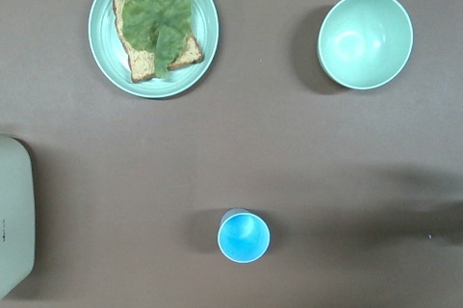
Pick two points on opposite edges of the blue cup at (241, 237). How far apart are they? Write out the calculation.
Physical size: about 8.3 cm
Edge pixels: (231, 259), (253, 215)
Size in pixels = sqrt((253 - 231)^2 + (259 - 215)^2) = 49 px
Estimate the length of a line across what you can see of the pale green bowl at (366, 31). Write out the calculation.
Physical size: about 13.1 cm
Edge pixels: (319, 40), (412, 40)
Size in pixels = 412 - 319 = 93 px
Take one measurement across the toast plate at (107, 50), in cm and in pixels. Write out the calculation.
Physical size: about 19.8 cm
Edge pixels: (89, 29), (218, 29)
Size in pixels = 218 - 89 = 129 px
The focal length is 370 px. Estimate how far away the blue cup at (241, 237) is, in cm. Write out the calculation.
Distance from the camera = focal length * physical size / size in pixels = 370 * 8.3 / 49 = 62.7 cm
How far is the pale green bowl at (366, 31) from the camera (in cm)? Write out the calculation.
Distance from the camera = focal length * physical size / size in pixels = 370 * 13.1 / 93 = 52.1 cm
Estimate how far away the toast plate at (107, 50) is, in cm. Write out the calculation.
Distance from the camera = focal length * physical size / size in pixels = 370 * 19.8 / 129 = 56.8 cm
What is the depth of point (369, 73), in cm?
57.1
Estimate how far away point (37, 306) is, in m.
0.671
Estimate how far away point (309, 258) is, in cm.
64.7
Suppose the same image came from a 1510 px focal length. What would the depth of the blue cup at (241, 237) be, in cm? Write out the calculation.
Distance from the camera = focal length * physical size / size in pixels = 1510 * 8.3 / 49 = 255.8 cm
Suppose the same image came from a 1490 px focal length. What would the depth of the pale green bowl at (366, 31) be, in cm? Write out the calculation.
Distance from the camera = focal length * physical size / size in pixels = 1490 * 13.1 / 93 = 209.9 cm
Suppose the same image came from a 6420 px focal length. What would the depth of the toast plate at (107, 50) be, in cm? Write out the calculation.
Distance from the camera = focal length * physical size / size in pixels = 6420 * 19.8 / 129 = 985.4 cm
